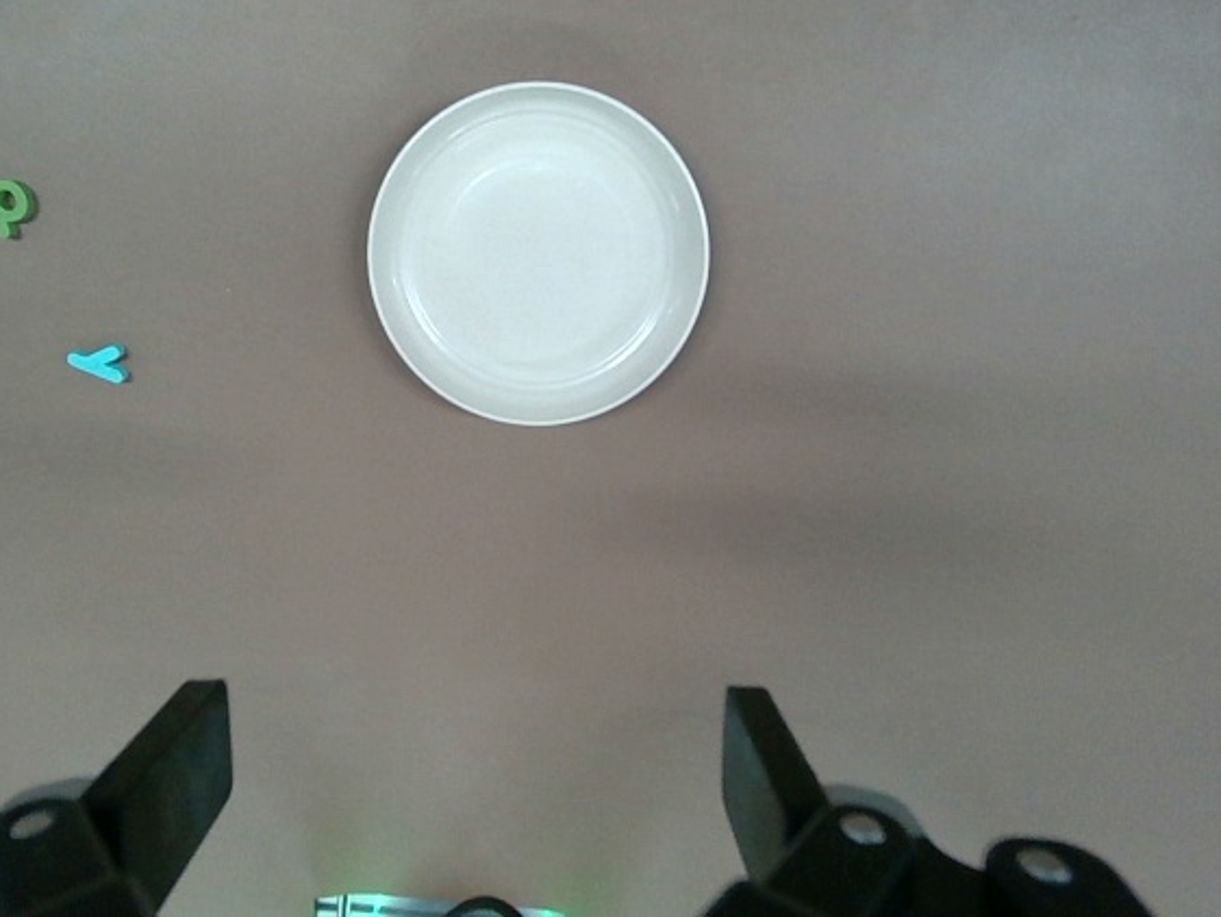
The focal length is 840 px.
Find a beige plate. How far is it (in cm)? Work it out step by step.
Location: (539, 250)
Edges: (366, 254), (709, 254)
Size in the image = 709 - 366 = 343 px
Actual size ≈ 19.9 cm
Depth = focal length * actual size / size in the image = 840 * 19.9 / 343 = 48.7 cm
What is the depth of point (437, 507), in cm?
55.6
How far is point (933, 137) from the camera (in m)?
0.495
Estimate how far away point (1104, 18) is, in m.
0.478
